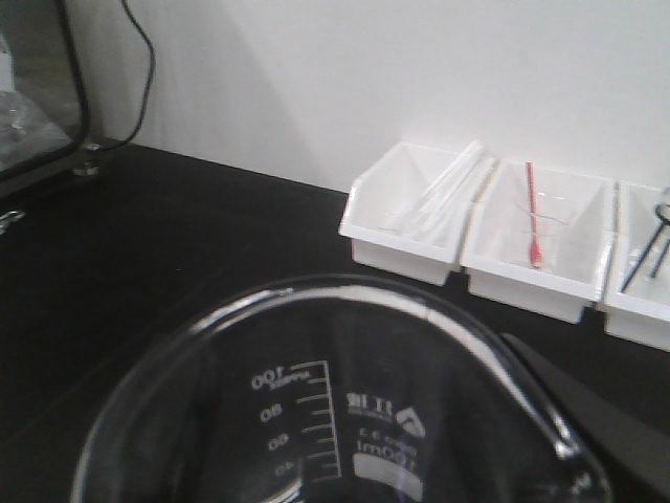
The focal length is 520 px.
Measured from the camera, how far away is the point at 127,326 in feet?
1.98

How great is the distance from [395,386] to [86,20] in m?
1.13

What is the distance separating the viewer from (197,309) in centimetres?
62.8

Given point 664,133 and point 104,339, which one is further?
point 664,133

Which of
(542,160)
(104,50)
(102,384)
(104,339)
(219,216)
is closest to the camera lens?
(102,384)

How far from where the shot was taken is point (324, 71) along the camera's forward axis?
0.86 m

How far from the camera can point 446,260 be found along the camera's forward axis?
0.63 m

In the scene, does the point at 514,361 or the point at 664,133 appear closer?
the point at 514,361

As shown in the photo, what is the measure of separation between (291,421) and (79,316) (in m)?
0.57

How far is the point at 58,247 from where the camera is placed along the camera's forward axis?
0.74 m

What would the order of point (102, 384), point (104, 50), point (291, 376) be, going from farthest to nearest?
1. point (104, 50)
2. point (102, 384)
3. point (291, 376)

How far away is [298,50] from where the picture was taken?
860 millimetres

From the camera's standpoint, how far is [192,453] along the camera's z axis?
0.11 meters

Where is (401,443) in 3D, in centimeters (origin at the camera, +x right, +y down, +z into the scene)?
(1.7, 5.1, 12.8)

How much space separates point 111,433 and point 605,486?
0.08 meters

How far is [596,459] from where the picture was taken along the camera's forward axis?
0.247ft

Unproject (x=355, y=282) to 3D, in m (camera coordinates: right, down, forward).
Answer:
(0.005, 0.011, 0.115)

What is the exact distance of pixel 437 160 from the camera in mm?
826

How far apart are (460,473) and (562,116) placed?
71.5 centimetres

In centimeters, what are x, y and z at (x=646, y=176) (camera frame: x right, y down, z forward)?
(42.7, -7.9, 71.5)

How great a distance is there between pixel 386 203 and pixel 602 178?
304 mm

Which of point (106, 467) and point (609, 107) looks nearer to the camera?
point (106, 467)

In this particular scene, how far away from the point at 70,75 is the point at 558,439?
98.9cm
